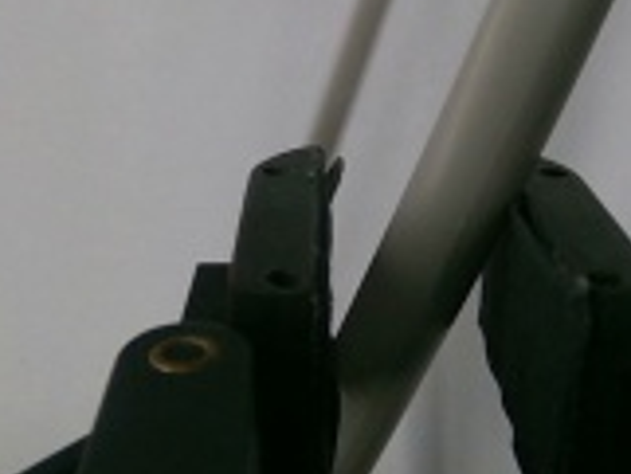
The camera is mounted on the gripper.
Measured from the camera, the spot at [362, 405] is 10.1 centimetres away.
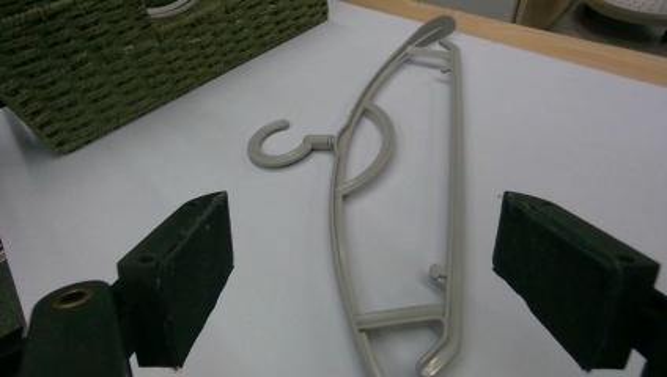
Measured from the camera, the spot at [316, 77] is 38.6 centimetres away.
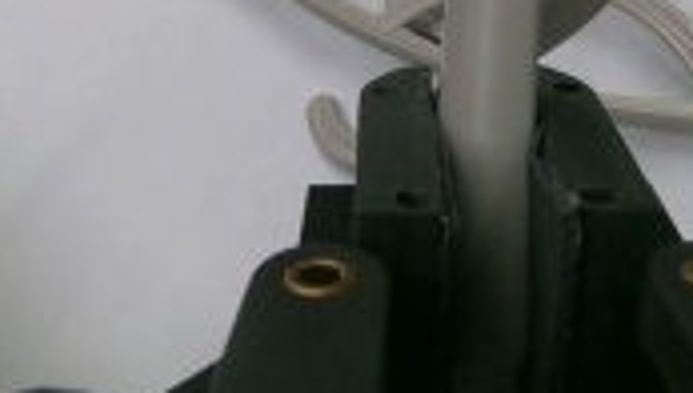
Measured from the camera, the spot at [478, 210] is 9.0 centimetres away.
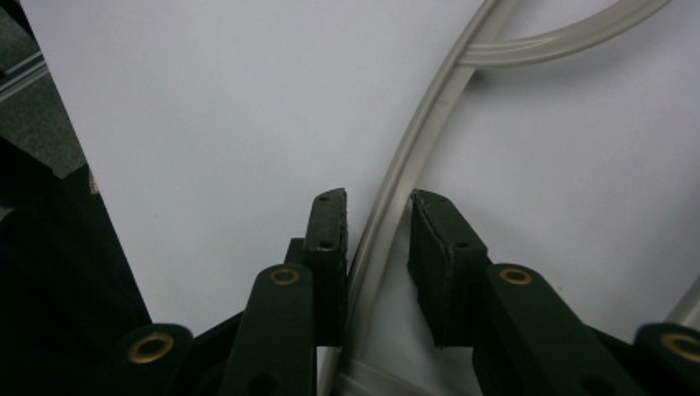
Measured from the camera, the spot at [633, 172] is 10.8 centimetres away.
